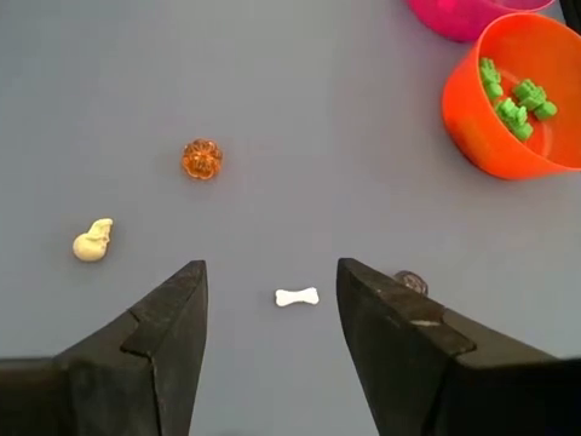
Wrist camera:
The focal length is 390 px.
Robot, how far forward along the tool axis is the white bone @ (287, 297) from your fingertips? 94 millimetres
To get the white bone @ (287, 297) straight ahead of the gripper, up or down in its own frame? down
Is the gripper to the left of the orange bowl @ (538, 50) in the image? yes
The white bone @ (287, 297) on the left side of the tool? no
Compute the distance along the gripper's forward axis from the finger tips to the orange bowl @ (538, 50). 219 millimetres
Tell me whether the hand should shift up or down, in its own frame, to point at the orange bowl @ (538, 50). up
